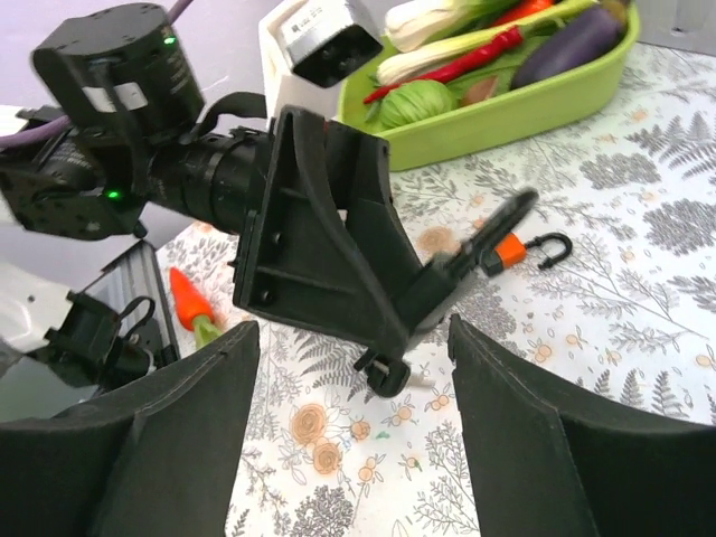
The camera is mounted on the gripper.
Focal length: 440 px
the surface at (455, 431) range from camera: 363 mm
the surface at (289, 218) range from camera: 212 mm
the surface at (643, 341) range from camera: 342 mm
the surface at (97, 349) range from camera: 478 mm
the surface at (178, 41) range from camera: 223 mm
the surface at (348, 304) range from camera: 209 mm
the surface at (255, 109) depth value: 242 mm
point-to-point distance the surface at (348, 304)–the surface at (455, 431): 211 mm
